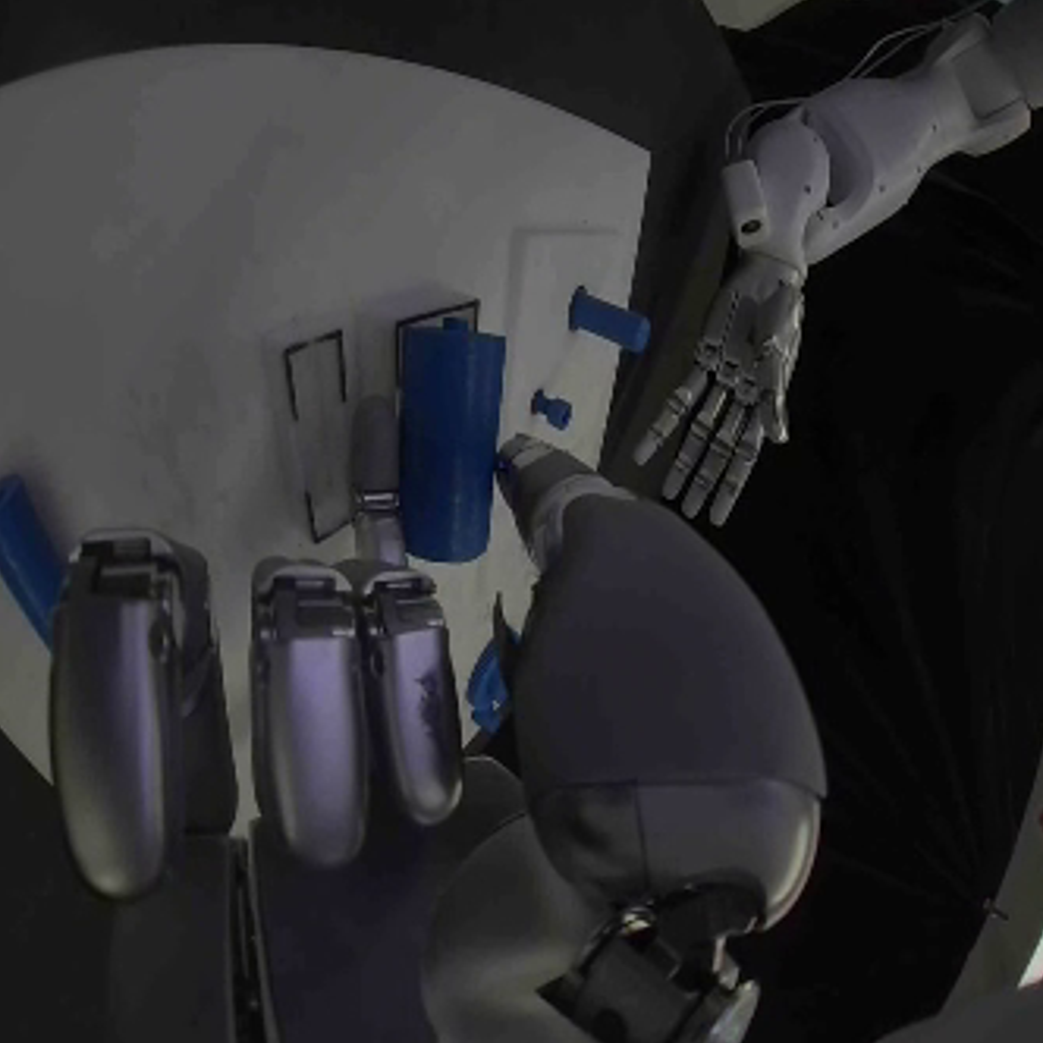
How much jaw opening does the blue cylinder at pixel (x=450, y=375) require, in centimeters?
3 centimeters
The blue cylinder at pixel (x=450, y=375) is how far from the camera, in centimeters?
12 centimeters
